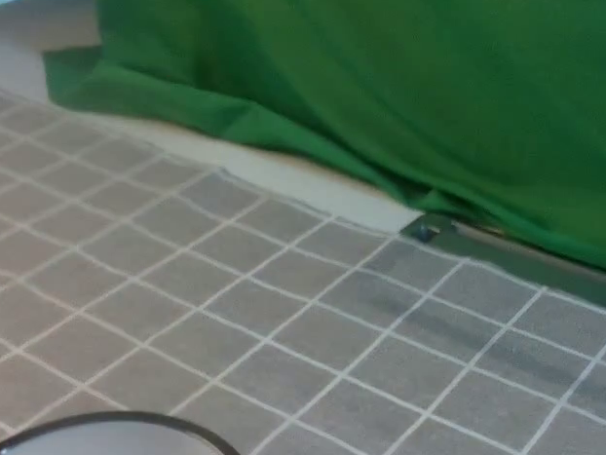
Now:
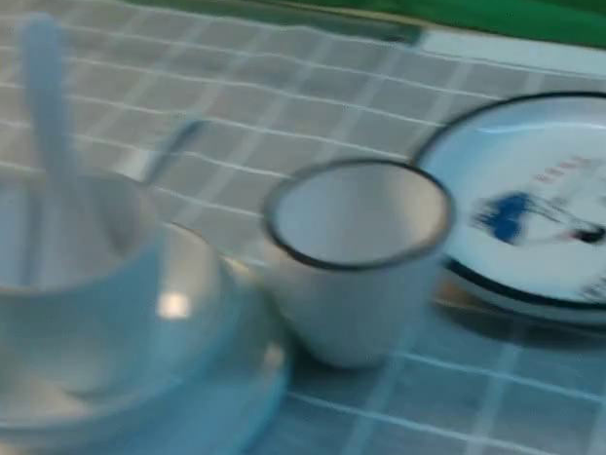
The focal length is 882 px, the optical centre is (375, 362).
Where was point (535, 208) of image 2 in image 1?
out of view
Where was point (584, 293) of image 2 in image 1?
out of view
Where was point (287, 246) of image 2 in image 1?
out of view
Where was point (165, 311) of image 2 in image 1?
out of view
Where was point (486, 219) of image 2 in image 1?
out of view
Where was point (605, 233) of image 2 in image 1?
out of view
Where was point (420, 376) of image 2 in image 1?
out of view
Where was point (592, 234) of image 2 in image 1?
out of view
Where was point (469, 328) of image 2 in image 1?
out of view
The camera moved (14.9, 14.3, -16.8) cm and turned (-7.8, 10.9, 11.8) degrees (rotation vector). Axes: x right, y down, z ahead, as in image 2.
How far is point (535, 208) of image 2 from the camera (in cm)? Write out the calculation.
In image 1: out of view, so can't triangulate
Depth ~ 47.1 cm
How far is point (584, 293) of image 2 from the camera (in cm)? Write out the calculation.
In image 1: out of view, so can't triangulate
Depth ~ 42.5 cm
